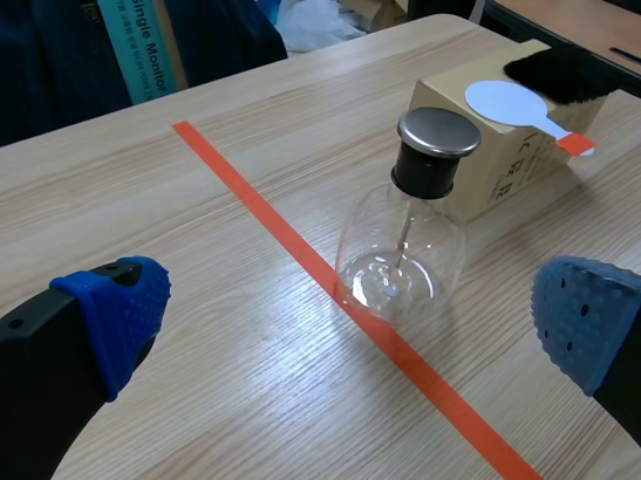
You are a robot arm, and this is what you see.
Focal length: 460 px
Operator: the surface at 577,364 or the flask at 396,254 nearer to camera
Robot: The surface at 577,364.
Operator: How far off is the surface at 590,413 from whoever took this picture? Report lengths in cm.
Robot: Roughly 32 cm.
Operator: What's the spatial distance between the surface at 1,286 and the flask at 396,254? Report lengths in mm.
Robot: Roughly 312 mm.
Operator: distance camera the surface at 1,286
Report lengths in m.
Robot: Roughly 0.36 m.
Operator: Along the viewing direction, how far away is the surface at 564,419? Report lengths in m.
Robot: Roughly 0.31 m.
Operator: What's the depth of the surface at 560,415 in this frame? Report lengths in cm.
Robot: Roughly 32 cm.
